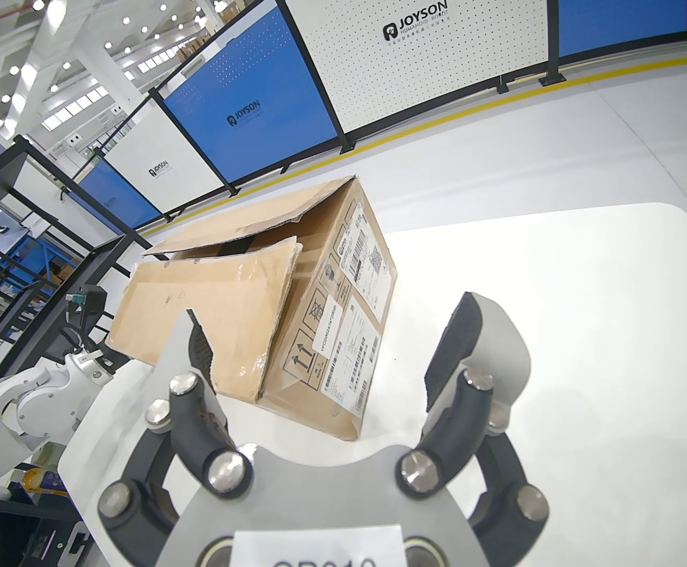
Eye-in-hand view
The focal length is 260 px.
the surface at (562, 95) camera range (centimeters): 140.5
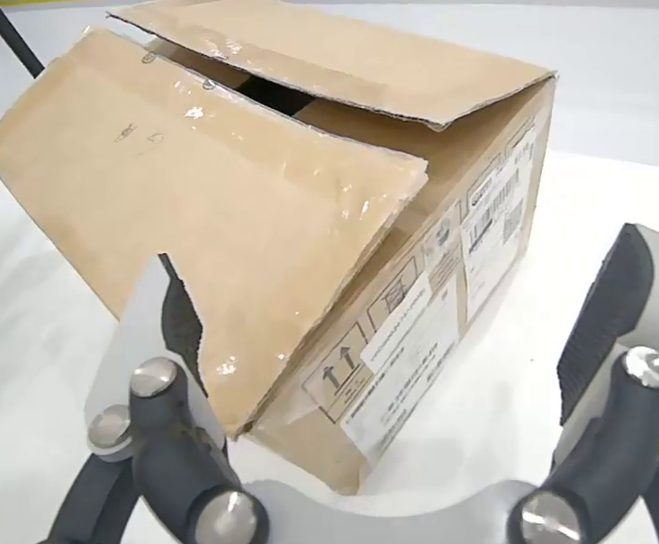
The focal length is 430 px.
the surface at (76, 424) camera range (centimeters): 37.2
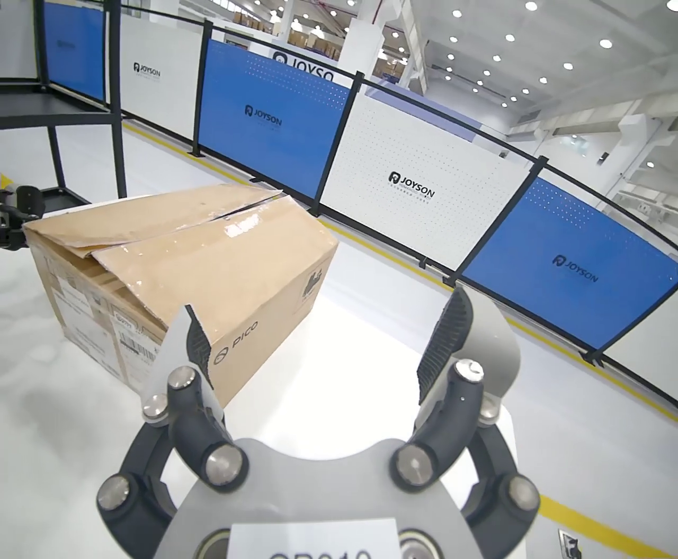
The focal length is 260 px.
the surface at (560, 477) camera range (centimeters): 120.0
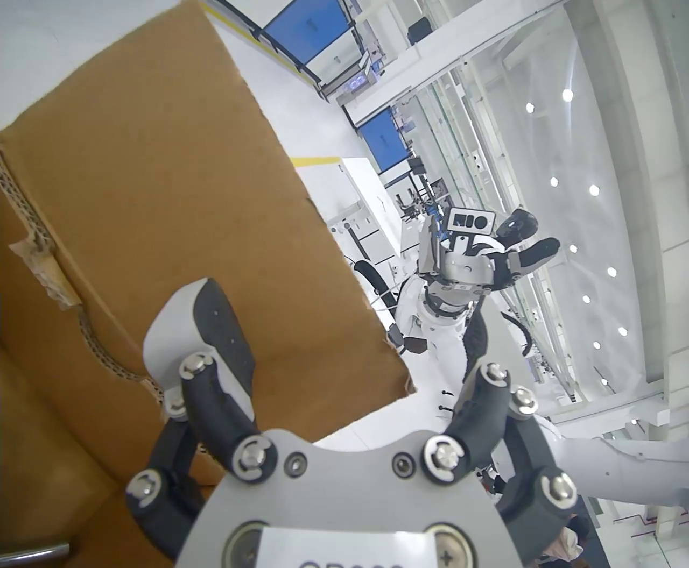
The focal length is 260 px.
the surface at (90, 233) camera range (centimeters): 11.7
